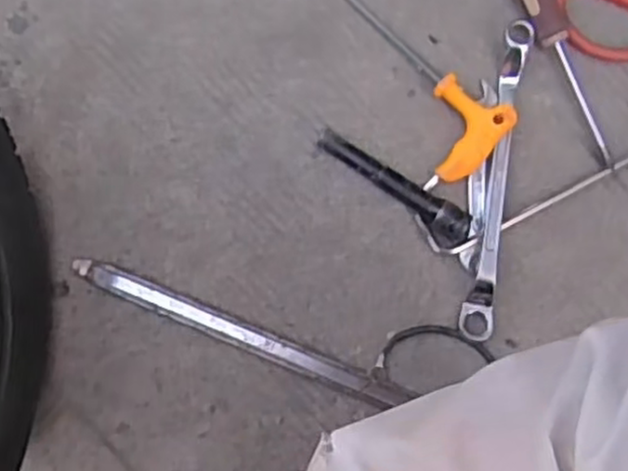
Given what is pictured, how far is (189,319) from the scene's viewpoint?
1.697ft

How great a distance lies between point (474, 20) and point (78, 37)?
11.25 inches

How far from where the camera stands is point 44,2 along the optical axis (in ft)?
1.75

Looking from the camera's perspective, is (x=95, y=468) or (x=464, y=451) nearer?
(x=464, y=451)

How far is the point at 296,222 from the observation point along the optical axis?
0.53m

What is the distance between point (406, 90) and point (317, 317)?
177 mm

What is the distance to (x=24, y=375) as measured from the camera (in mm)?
473

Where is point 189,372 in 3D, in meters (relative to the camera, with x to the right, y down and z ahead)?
(-0.088, 0.097, 0.522)

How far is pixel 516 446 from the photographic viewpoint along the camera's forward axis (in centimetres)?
22.5

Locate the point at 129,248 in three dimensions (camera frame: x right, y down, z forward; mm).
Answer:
(-130, 9, 526)

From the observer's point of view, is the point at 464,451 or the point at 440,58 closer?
the point at 464,451

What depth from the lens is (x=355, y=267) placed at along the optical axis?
1.743ft

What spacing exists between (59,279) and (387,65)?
279 mm

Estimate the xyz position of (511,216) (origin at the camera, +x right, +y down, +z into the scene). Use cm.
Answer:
(14.3, -1.4, 53.2)

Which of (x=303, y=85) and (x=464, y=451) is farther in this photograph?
(x=303, y=85)

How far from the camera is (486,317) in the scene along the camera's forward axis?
52.0cm

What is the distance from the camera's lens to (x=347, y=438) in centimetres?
27.9

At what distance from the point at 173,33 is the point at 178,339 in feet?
0.72

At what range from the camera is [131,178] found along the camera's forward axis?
52.9 centimetres

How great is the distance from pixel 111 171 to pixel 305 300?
166 millimetres

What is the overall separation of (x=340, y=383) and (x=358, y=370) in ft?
0.05
